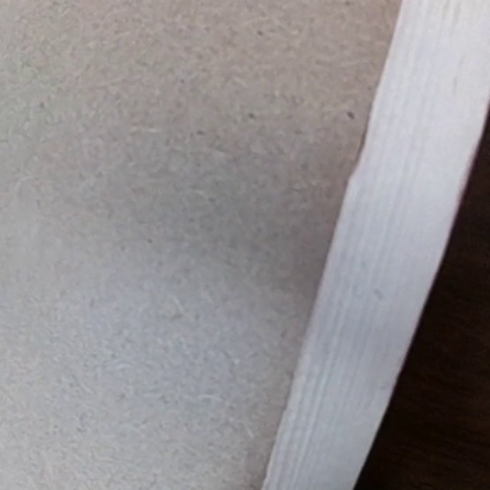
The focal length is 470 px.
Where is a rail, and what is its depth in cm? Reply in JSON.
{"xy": [395, 249], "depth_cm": 6.6}
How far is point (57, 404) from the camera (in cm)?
9.8
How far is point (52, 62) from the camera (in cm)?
7.9
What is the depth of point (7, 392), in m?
0.104
